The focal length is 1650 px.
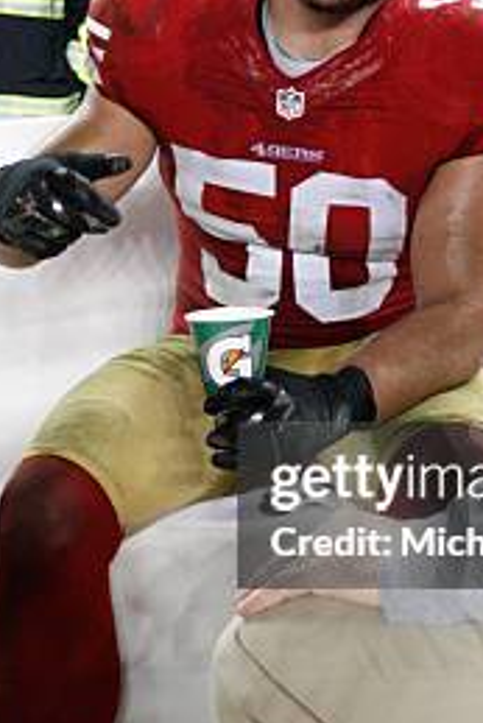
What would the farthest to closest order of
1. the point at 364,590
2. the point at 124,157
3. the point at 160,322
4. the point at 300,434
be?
the point at 160,322 → the point at 124,157 → the point at 300,434 → the point at 364,590

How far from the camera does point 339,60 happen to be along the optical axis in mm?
2079

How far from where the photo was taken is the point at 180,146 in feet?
7.11

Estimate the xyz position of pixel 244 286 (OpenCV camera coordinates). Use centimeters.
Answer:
(0, -10, 218)

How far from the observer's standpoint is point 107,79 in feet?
7.22

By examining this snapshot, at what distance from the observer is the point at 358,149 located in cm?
206

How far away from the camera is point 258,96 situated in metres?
2.11

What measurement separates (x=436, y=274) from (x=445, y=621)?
36.8 inches

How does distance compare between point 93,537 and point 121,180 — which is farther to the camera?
point 121,180

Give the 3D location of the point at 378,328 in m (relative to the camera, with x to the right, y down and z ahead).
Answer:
(0.18, -0.04, 2.16)

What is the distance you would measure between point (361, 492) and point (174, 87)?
979 mm

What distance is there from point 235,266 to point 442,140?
33 centimetres

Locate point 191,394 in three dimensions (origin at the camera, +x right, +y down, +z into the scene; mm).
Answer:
(-63, 41, 2102)

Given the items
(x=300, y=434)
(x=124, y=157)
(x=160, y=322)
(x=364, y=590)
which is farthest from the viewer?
(x=160, y=322)

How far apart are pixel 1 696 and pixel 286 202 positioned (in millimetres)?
693

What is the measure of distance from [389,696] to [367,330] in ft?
3.39

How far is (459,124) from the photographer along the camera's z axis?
2.03 metres

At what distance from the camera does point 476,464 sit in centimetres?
136

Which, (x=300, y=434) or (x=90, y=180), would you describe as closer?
(x=300, y=434)

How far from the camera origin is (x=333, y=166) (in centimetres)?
208

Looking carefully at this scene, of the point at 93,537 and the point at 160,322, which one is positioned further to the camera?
the point at 160,322

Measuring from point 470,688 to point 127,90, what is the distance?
1.24 metres

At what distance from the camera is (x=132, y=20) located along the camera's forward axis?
2.19 meters
